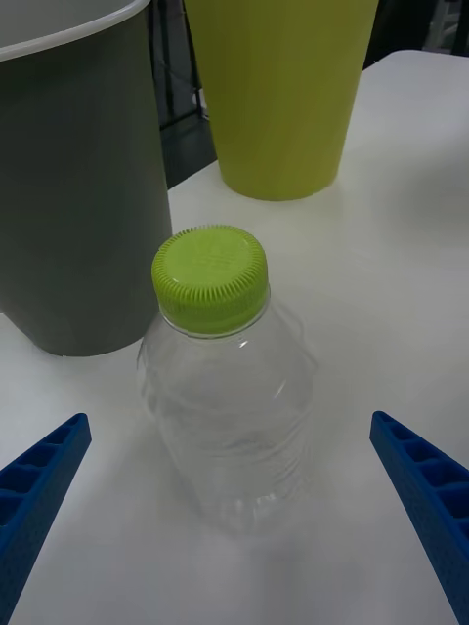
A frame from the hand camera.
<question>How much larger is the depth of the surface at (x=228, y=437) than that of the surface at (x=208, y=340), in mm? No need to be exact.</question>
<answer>24</answer>
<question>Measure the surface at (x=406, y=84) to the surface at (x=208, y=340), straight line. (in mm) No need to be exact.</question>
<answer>780</answer>
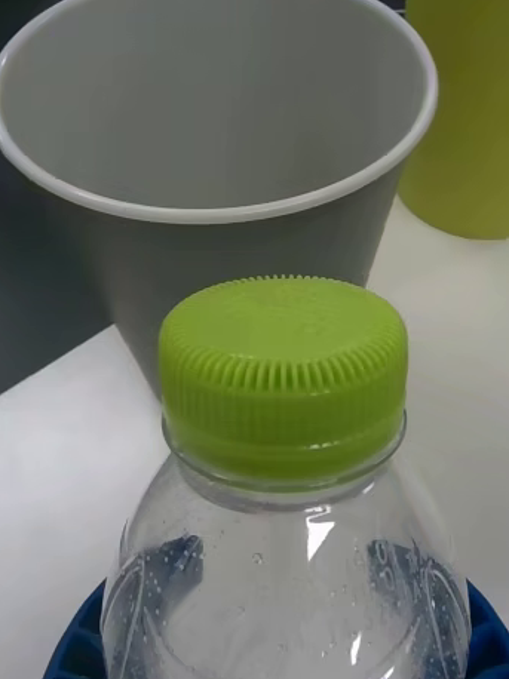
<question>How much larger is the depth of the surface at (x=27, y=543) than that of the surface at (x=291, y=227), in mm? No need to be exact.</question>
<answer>145</answer>
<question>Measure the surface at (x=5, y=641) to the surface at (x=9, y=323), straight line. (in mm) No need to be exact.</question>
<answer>1301</answer>
